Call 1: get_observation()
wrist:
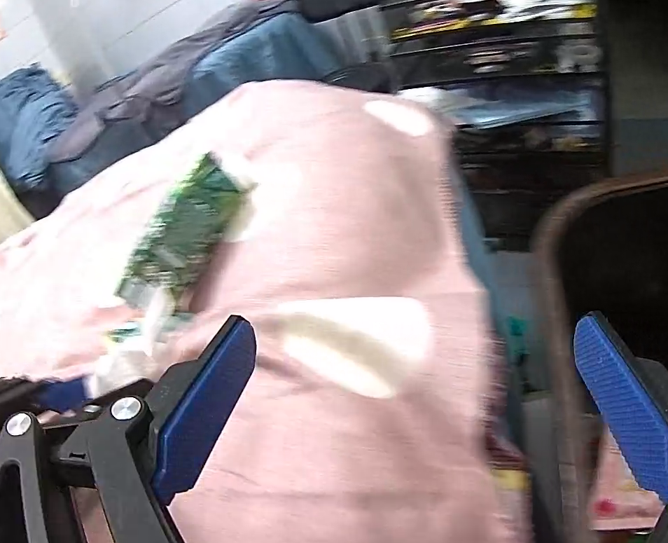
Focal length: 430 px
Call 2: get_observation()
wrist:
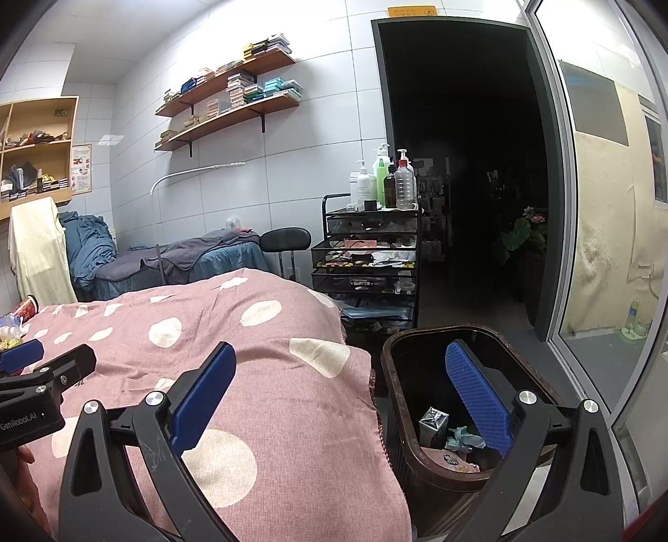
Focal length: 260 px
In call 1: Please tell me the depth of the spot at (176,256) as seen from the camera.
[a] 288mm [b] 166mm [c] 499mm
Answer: [a]
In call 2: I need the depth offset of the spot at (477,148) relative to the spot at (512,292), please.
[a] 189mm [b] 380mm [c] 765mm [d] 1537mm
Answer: [b]
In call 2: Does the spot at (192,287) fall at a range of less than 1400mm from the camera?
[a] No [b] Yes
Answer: [b]
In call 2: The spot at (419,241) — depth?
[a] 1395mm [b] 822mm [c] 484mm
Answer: [b]
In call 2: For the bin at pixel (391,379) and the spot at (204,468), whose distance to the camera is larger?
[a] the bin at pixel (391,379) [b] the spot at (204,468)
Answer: [a]
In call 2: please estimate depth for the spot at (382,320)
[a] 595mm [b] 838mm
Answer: [b]
